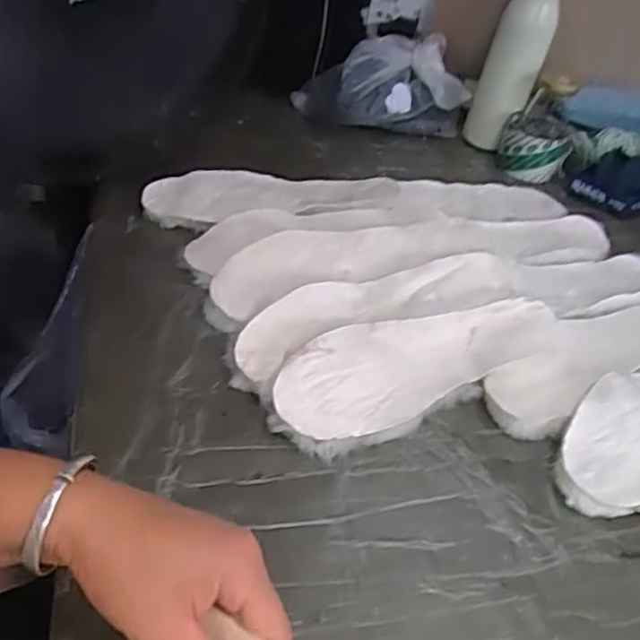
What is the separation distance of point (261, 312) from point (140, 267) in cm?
14.2

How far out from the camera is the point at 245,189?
719 mm

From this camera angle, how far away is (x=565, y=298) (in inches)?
25.83

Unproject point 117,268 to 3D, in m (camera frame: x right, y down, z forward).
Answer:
(-0.189, -0.048, 0.631)

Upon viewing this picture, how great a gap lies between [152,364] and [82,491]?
23.5 cm

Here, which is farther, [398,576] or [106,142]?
[106,142]

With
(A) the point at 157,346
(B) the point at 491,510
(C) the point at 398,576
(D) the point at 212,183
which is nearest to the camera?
(C) the point at 398,576

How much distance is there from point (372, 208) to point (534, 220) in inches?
7.68

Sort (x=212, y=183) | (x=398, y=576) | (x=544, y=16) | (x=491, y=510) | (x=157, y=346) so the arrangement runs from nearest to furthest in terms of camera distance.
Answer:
(x=398, y=576) → (x=491, y=510) → (x=157, y=346) → (x=212, y=183) → (x=544, y=16)

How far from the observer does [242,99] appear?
794 mm

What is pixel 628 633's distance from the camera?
42.5cm

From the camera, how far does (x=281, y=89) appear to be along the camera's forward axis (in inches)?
32.56

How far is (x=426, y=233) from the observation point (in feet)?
2.109

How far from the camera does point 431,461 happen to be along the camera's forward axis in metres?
0.508

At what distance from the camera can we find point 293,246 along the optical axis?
605mm

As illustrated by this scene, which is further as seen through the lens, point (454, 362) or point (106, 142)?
point (106, 142)

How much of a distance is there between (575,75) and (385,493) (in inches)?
24.69

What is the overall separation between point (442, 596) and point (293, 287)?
10.95 inches

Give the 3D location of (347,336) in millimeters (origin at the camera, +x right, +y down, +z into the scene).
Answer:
(22, 13, 545)

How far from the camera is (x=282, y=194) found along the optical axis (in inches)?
27.98

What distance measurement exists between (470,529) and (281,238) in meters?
0.296

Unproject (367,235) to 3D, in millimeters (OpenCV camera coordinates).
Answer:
(45, -81, 642)

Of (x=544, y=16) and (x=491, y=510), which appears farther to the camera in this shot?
(x=544, y=16)
